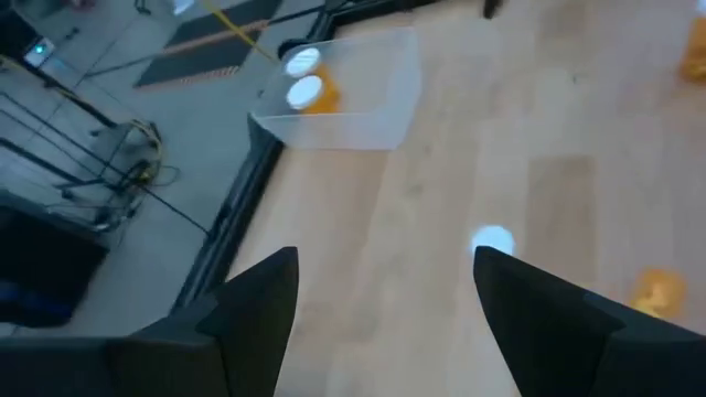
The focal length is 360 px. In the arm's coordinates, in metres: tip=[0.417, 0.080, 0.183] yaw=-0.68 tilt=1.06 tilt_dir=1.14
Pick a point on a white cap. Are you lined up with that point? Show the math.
White cap: at (305, 93)
Where the gripper would land if it went straight down: (479, 380)
Gap right in the image ≈ -0.119 m
Gap up in the image ≈ 0.287 m
Image right, in the arm's axes = (cos(yaw), sin(yaw)) = (cos(-0.68), sin(-0.68)) = (0.778, -0.629)
Image up, in the arm's axes = (-sin(yaw), cos(yaw)) = (0.629, 0.778)
Move = gap right × image right + gap up × image up = -0.119 × (0.778, -0.629) + 0.287 × (0.629, 0.778) = (0.088, 0.298) m
Target = tip + move = (0.417, 0.080) + (0.088, 0.298) = (0.505, 0.378) m
Distance to move = √(0.088² + 0.298²) = 0.311 m
Lined up (within 0.02 m)? 0.311 ≥ 0.02, so no
